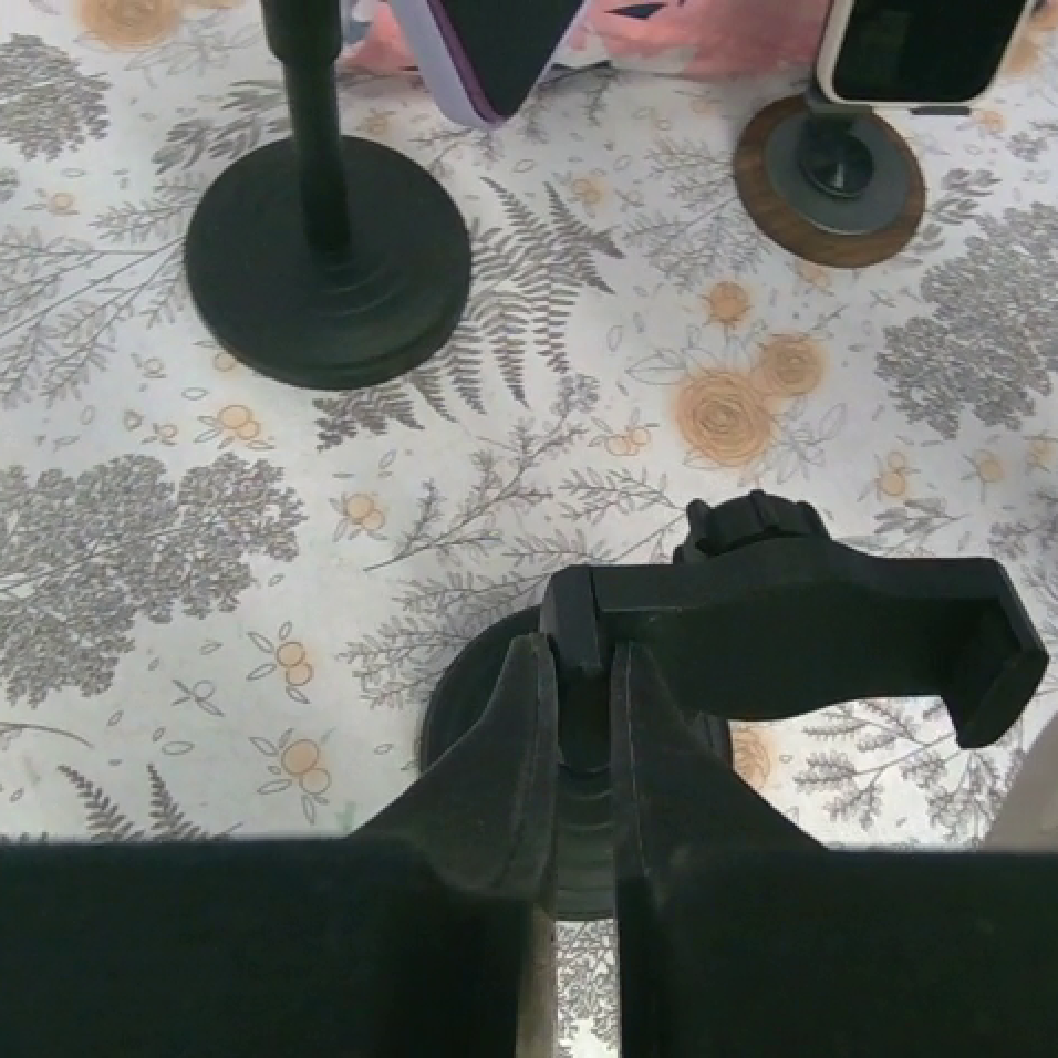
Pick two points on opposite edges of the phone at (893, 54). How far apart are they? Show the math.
Real span ≈ 7.5 cm
Opposite edges: (820, 54), (1005, 54)
Span in pixels = 1005 - 820 = 185 px
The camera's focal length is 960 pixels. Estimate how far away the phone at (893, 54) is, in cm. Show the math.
Depth = focal length * real span / span in pixels = 960 * 7.5 / 185 = 38.9 cm
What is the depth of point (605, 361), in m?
0.40
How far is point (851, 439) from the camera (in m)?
0.41
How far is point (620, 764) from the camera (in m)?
0.10
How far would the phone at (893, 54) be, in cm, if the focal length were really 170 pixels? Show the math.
Depth = focal length * real span / span in pixels = 170 * 7.5 / 185 = 6.9 cm
